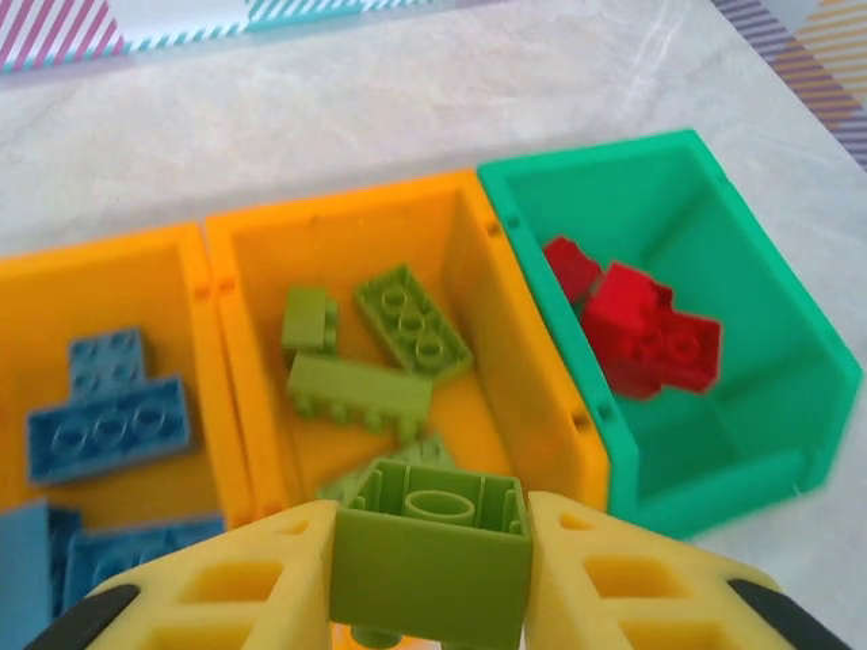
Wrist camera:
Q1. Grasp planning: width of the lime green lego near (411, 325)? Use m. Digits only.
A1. 0.033

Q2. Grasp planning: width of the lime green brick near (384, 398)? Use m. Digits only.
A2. 0.026

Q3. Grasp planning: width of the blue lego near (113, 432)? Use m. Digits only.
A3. 0.031

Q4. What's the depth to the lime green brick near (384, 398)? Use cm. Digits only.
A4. 23.4

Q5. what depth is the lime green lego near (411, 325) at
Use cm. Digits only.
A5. 26.5

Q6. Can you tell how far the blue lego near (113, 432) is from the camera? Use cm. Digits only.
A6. 22.8

